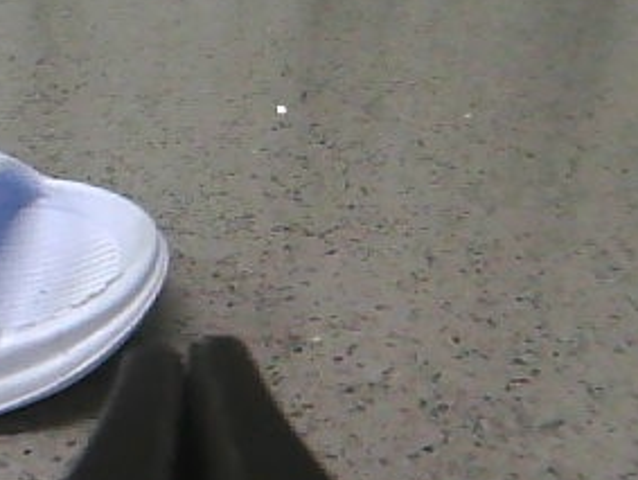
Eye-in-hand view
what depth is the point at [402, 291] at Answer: 31.9 cm
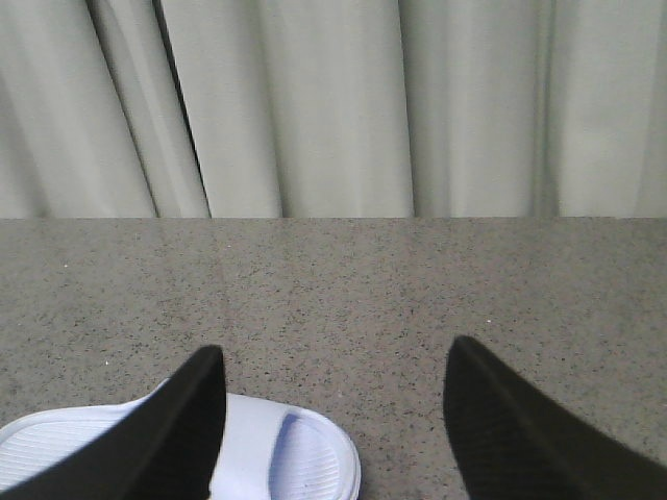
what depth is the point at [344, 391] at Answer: 37.9 cm
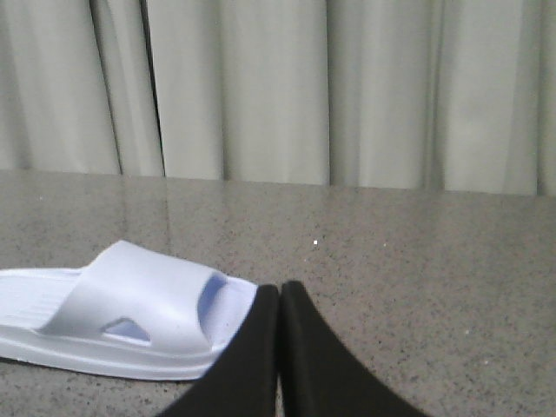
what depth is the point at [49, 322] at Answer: 26.6 cm
